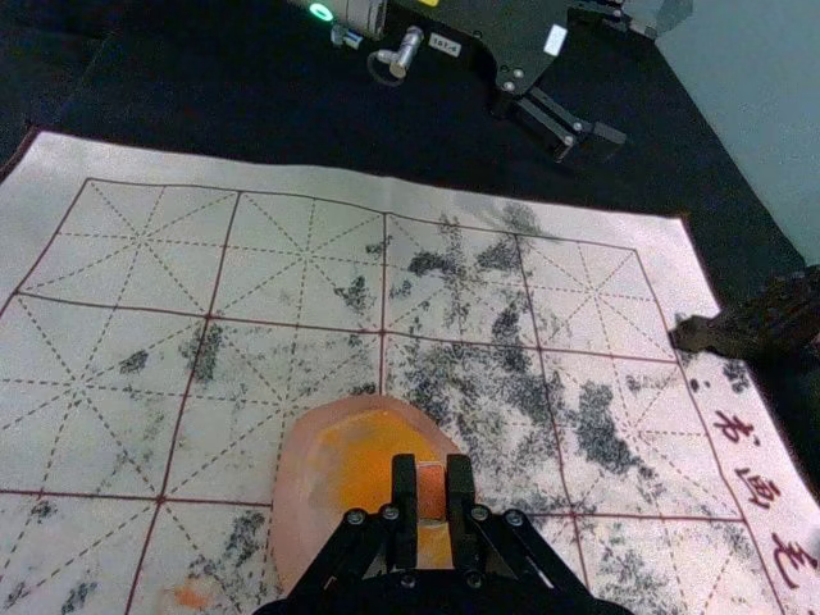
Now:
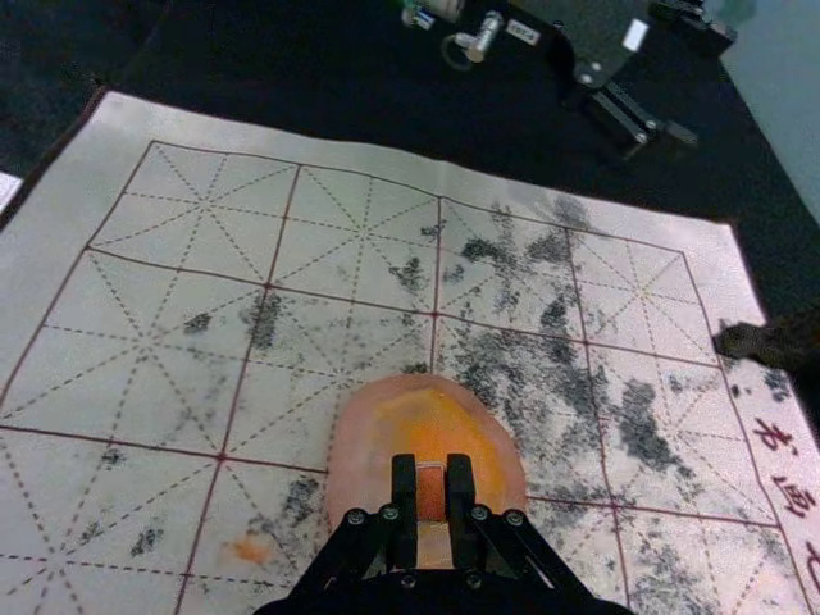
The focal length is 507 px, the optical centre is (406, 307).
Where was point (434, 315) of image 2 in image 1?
[382, 334]
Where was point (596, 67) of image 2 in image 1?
[518, 74]
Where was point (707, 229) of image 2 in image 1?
[658, 225]
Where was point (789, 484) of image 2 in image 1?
[753, 476]
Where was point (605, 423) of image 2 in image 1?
[562, 429]
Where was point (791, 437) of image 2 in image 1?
[752, 427]
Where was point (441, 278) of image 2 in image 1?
[388, 295]
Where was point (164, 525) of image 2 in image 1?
[98, 578]
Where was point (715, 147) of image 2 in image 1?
[663, 143]
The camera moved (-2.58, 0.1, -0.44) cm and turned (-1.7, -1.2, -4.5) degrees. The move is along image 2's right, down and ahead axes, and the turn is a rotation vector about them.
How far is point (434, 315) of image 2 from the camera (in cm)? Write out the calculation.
Match in image 1: (382, 334)
Lens distortion: small
Without the rotation = (382, 334) rotated by (1.7, 1.2, 4.5) degrees = (391, 317)
Parallax in x = 391 - 434 = -43 px
Pixels from centre = 391 - 406 = -15 px
Depth = (focal length * move right - pixels from centre * move ahead) / parallax = (507 * (-2.58) - (-15) * (-0.44)) / (-43) = (-1308.06 - 6.6) / (-43) = -1314.66 / (-43) = 30.6 cm
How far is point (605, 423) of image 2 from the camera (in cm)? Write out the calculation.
Match in image 1: (562, 429)
Lens distortion: small
Without the rotation = (562, 429) rotated by (1.7, 1.2, 4.5) degrees = (563, 426)
Parallax in x = 563 - 605 = -42 px
Pixels from centre = 563 - 406 = 157 px
Depth = (focal length * move right - pixels from centre * move ahead) / parallax = (507 * (-2.58) - 157 * (-0.44)) / (-42) = (-1308.06 - (-69.08)) / (-42) = -1238.98 / (-42) = 29.5 cm
